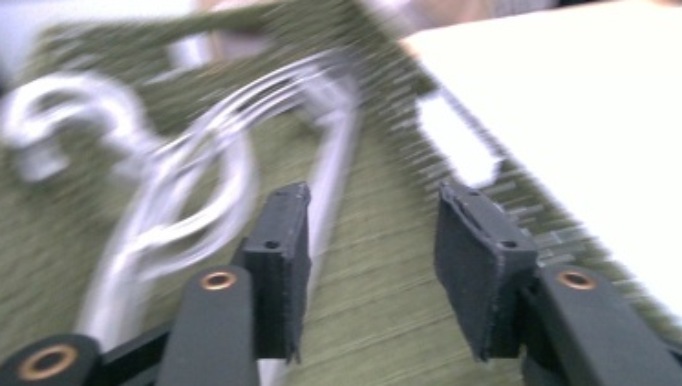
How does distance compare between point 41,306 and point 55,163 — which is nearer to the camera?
point 41,306

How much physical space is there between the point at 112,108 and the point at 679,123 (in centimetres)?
52.3

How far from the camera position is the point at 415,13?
2.028 m

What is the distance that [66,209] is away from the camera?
266 mm

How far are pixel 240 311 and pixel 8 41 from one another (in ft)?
4.973

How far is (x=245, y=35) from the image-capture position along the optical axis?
1.152 feet

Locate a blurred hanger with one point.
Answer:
(172, 200)

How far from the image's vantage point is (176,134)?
383 millimetres

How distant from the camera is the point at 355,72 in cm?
38.1

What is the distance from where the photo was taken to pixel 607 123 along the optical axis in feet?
1.357

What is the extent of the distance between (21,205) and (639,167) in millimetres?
477

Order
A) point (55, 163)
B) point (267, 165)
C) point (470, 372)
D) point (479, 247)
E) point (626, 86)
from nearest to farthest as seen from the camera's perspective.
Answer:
point (479, 247)
point (470, 372)
point (55, 163)
point (267, 165)
point (626, 86)

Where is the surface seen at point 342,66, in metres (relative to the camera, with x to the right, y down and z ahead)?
(0.002, -0.121, 0.380)

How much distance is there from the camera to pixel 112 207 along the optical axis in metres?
0.318

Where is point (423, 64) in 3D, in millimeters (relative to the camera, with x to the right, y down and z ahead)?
(53, -83, 258)

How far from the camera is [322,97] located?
0.369 meters

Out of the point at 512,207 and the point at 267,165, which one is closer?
the point at 512,207

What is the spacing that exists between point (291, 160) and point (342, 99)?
78 millimetres
